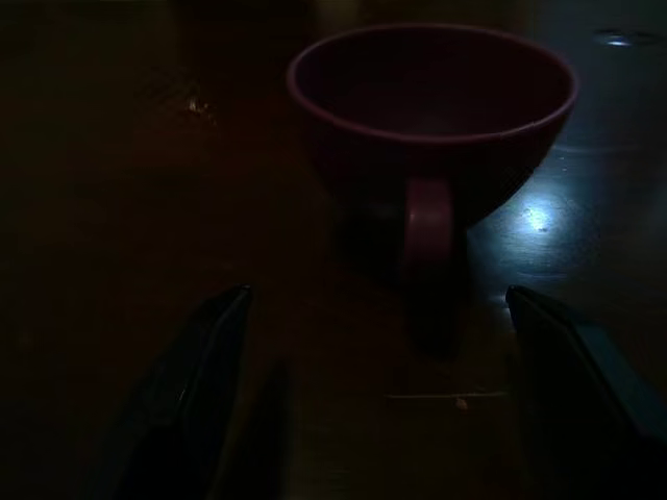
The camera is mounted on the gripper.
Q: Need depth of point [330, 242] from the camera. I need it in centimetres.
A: 17.6 centimetres.
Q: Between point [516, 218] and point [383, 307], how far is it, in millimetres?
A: 79 millimetres.
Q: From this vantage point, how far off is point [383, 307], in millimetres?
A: 151 millimetres.
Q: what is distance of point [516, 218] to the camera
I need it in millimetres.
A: 185 millimetres.
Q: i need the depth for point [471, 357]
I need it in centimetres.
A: 13.6 centimetres.
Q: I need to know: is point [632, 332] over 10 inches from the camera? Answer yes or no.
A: No.
